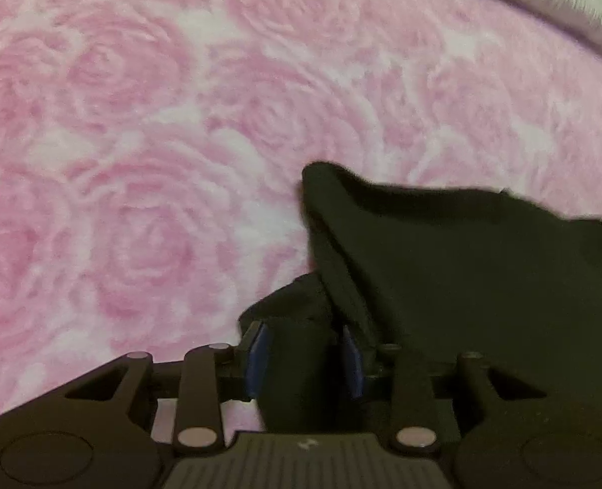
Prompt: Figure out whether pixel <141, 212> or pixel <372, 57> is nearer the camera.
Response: Pixel <141, 212>.

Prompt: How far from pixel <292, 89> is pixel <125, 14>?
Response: 15.8 centimetres.

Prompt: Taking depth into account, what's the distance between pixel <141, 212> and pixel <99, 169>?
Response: 4.0 centimetres.

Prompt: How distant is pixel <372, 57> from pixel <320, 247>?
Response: 18.9 centimetres.

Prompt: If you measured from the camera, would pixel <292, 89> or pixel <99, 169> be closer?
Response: Pixel <99, 169>.

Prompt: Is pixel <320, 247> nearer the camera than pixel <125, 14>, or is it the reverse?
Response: Pixel <320, 247>.

